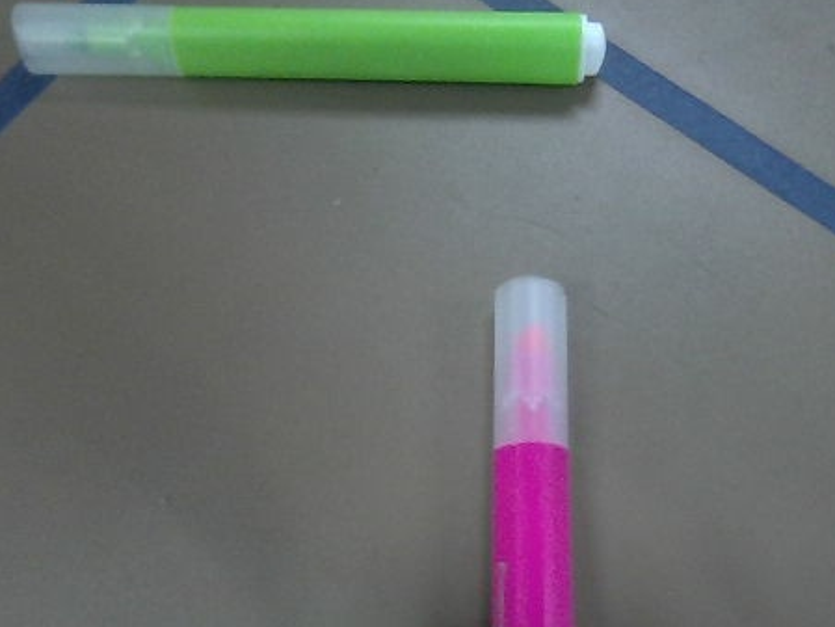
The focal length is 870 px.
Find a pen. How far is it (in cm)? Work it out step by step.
Position in the image: (64, 38)
Edge pixels: (15, 37), (604, 50)
Size in the image = √((604 − 15)² + (50 − 37)²) = 589 px
Real size ≈ 13.4 cm
Distance = focal length × real size / size in the image = 870 × 13.4 / 589 = 19.8 cm
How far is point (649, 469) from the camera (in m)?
0.18
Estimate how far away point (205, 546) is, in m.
0.18
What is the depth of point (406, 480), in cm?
18.2
